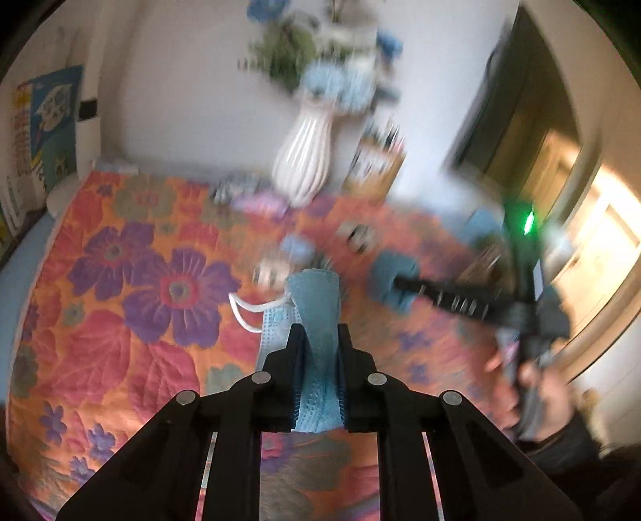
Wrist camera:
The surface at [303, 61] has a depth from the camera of twenty-six centimetres.
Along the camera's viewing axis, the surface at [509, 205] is fourteen centimetres out.
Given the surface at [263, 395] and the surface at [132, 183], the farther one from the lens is the surface at [132, 183].
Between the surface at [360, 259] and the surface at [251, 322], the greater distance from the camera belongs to the surface at [360, 259].
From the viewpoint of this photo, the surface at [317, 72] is twenty-four centimetres away.
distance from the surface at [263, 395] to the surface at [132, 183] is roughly thirty-six centimetres
